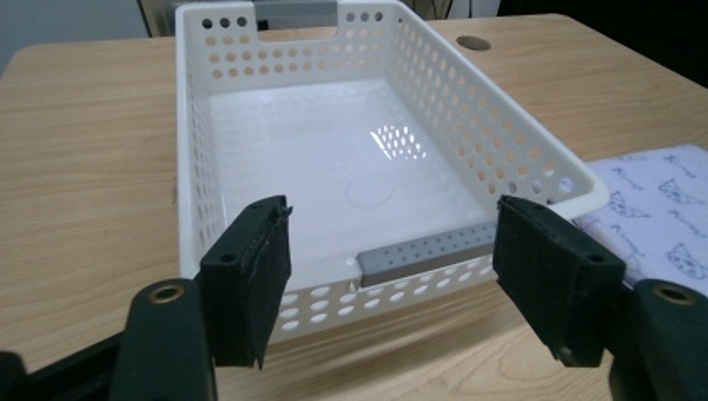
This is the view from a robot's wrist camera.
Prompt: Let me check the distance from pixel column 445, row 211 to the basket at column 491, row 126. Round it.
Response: 0.07 m

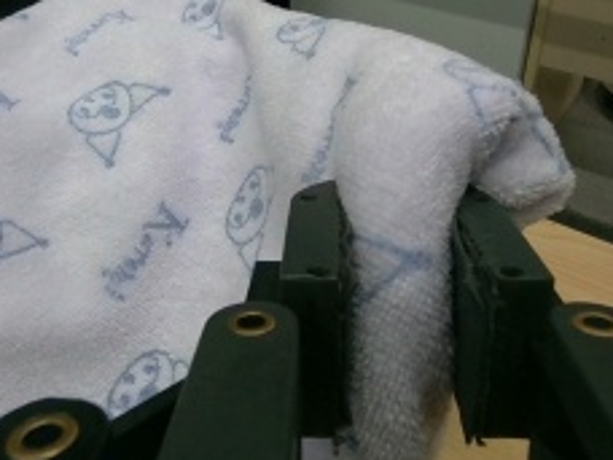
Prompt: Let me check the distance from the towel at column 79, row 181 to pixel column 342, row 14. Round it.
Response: 1.53 m

